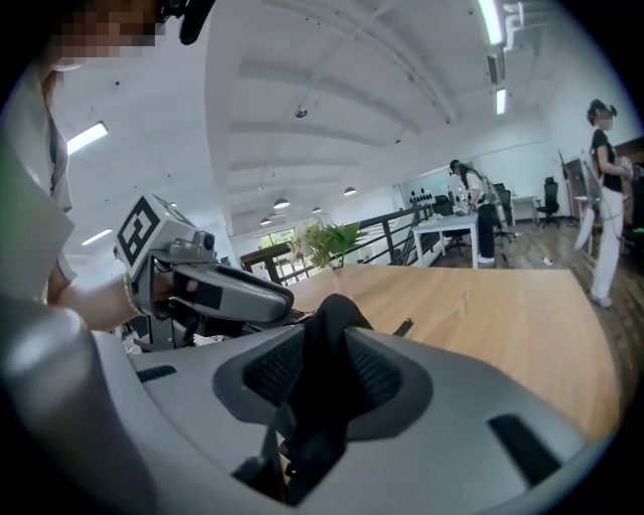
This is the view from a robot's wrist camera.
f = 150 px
deeper of the surface at <376, 160> and the surface at <256, 154>: the surface at <376, 160>
farther from camera (the surface at <458, 311> vs the surface at <188, 255>): the surface at <458, 311>
depth at the surface at <366, 285>: 0.63m
viewer distance to the surface at <193, 241>: 0.14m
measured distance the surface at <366, 285> to the surface at <193, 241>: 0.60m
the surface at <359, 272> distance from viewpoint: 0.82m
